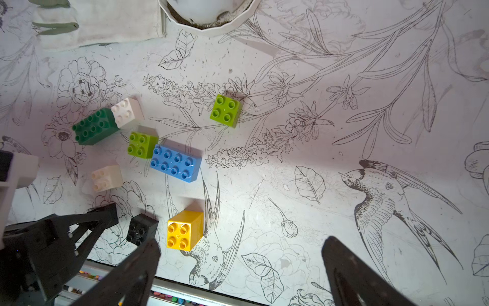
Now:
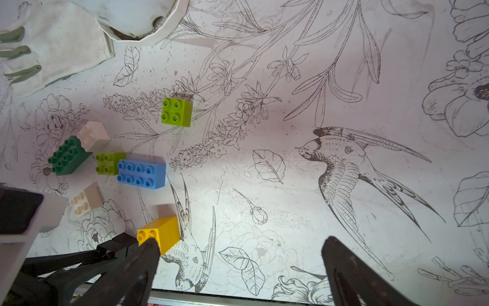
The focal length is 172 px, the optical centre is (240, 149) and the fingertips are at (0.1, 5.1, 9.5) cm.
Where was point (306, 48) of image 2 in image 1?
[368, 82]
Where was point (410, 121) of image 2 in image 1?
[451, 173]
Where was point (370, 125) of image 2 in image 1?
[414, 168]
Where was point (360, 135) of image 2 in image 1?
[402, 175]
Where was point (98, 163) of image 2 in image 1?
[131, 143]
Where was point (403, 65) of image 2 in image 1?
[455, 121]
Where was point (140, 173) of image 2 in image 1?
[177, 164]
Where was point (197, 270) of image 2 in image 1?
[214, 268]
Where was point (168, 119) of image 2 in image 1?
[219, 117]
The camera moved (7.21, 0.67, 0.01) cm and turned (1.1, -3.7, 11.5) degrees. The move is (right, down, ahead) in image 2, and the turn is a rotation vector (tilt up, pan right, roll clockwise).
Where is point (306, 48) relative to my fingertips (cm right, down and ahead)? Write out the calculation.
Match in image 1: (368, 82)
Lens distortion: small
Corrected for the turn = (368, 82) rotated by (-1.1, 3.7, -11.5) degrees = (368, 56)
Shift in x = 368 - 306 = 62 px
Pixels from centre = 368 - 240 = 128 px
Depth = (focal length · move right - pixels from centre · move ahead) / shift = (172 · 7.21 - 128 · 0.01) / 62 = (1240.12 - 1.28) / 62 = 1238.84 / 62 = 20.0 cm
Right of the camera ≈ 7.7 cm
Down from the camera ≈ -11.0 cm
From the fingertips = (right, down, depth) - fingertips = (7.7, -11.0, 20.0) - (0.1, 5.1, 9.5) = (7.6, -16.1, 10.5) cm
Between the fingers? no
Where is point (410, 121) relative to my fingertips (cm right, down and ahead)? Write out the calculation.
Match in image 1: (451, 173)
Lens distortion: small
Corrected for the turn = (451, 173) rotated by (-1.1, 3.7, -11.5) degrees = (482, 131)
Shift in x = 482 - 410 = 72 px
Pixels from centre = 482 - 240 = 242 px
Depth = (focal length · move right - pixels from centre · move ahead) / shift = (172 · 7.21 - 242 · 0.01) / 72 = (1240.12 - 2.42) / 72 = 1237.7 / 72 = 17.2 cm
Right of the camera ≈ 17.1 cm
Down from the camera ≈ -2.6 cm
From the fingertips = (right, down, depth) - fingertips = (17.1, -2.6, 17.2) - (0.1, 5.1, 9.5) = (17.0, -7.7, 7.7) cm
Between the fingers? no
